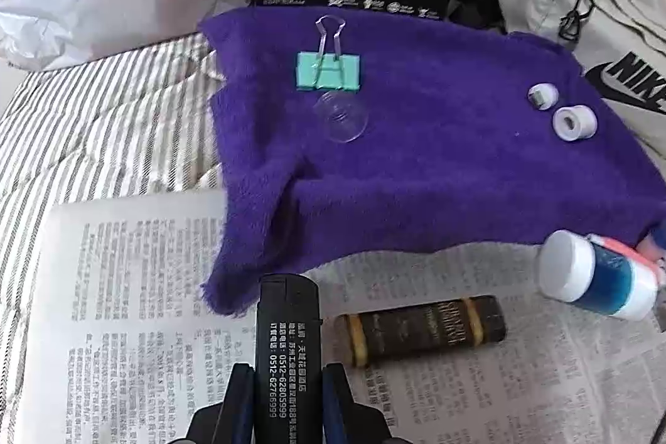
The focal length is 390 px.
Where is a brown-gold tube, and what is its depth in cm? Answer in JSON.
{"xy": [421, 330], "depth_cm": 15.2}
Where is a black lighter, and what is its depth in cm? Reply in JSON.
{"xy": [289, 343], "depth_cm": 12.2}
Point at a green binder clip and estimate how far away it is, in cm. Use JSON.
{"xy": [329, 68], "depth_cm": 23.4}
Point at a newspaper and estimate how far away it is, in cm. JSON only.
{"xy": [142, 281], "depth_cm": 16.4}
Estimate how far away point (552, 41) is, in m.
0.269
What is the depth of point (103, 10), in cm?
22.4
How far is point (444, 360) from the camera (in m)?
0.155
